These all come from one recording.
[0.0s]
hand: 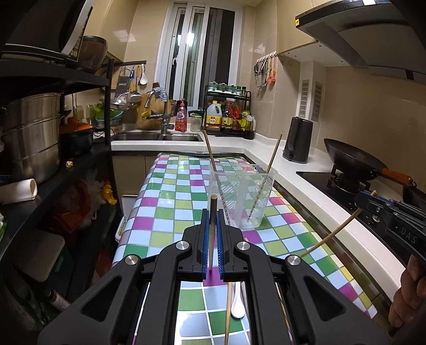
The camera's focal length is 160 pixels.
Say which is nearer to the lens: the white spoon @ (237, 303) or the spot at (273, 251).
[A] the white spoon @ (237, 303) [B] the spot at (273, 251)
A
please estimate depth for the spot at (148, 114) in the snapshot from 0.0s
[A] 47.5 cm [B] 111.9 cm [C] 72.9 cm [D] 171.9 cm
B
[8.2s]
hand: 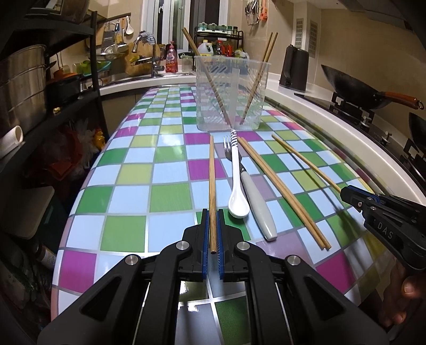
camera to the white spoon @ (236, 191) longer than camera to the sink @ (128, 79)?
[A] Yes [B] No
B
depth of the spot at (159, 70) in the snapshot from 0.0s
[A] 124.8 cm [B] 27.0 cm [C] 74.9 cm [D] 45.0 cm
A
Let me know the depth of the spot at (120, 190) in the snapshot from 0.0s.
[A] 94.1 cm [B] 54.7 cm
A
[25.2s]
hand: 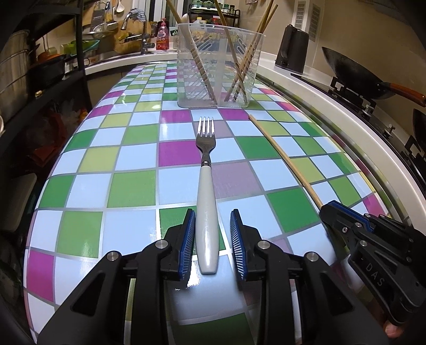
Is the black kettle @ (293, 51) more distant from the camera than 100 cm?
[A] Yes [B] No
B
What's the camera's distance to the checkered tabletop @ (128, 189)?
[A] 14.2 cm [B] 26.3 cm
A
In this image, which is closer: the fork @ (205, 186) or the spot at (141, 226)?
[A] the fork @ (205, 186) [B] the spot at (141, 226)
B
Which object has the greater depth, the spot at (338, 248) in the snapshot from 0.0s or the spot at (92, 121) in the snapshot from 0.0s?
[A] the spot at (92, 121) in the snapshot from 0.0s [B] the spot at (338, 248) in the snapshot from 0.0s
A
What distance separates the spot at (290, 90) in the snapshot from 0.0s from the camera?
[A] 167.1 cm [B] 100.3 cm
B
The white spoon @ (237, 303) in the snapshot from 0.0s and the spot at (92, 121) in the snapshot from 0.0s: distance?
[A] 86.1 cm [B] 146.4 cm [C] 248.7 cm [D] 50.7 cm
B
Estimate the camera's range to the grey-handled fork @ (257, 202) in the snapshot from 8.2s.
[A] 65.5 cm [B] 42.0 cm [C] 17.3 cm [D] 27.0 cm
C
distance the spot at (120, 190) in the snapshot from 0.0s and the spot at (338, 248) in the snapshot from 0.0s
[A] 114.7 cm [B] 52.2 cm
A
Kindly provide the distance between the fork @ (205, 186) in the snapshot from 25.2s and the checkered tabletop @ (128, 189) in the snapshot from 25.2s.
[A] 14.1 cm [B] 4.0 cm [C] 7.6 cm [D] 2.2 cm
C
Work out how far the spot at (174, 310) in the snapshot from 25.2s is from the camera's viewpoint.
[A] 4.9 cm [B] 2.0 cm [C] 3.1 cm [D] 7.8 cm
D
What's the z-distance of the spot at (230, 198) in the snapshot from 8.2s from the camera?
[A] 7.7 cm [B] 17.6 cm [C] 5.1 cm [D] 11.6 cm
B
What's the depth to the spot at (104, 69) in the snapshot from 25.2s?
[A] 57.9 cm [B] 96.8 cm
A
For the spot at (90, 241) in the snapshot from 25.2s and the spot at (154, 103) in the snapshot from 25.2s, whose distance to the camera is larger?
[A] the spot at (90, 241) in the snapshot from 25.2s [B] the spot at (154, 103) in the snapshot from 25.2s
B
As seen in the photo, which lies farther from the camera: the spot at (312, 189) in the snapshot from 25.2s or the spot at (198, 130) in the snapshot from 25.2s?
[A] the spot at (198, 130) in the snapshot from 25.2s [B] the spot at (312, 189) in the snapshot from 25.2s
A
